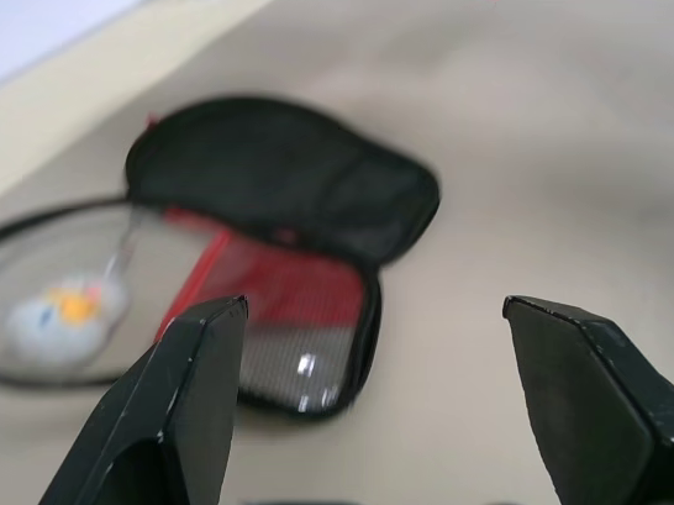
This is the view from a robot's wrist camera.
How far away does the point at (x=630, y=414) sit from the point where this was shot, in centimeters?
Roughly 6.2 cm.
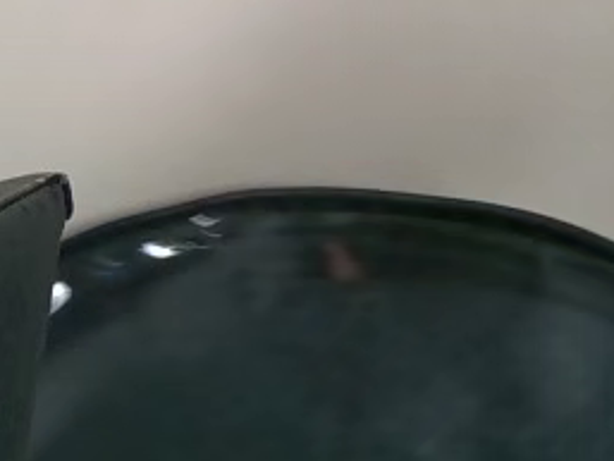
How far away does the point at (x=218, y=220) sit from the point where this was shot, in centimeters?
Roughly 18.0 cm.
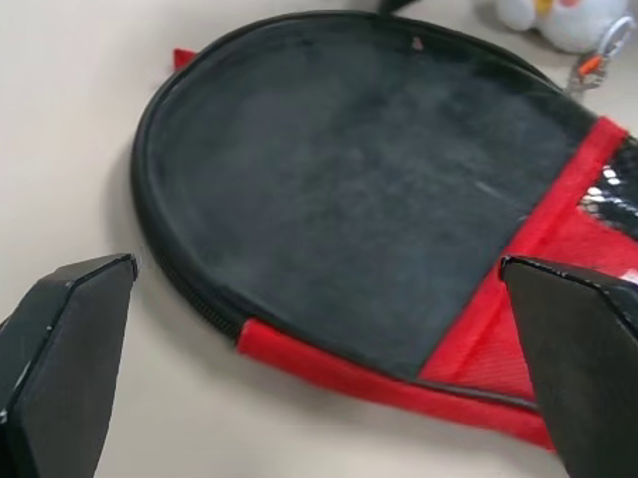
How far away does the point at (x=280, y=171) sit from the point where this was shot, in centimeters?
Roughly 21.5 cm.
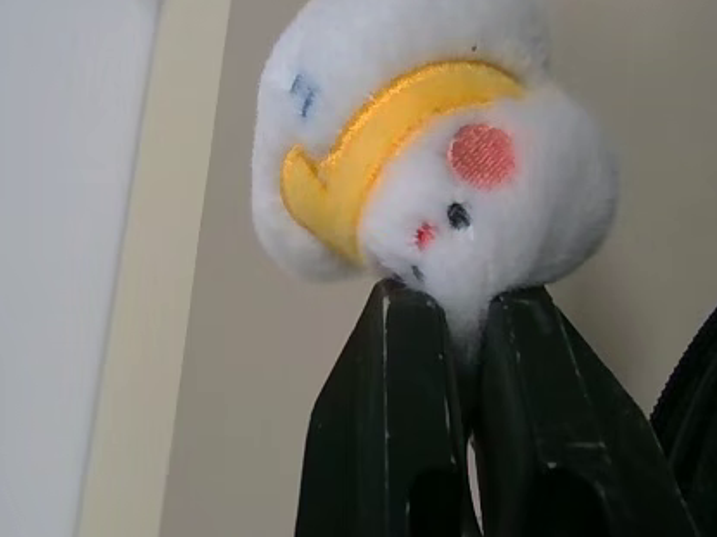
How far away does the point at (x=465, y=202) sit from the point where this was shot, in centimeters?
Roughly 7.8 cm.
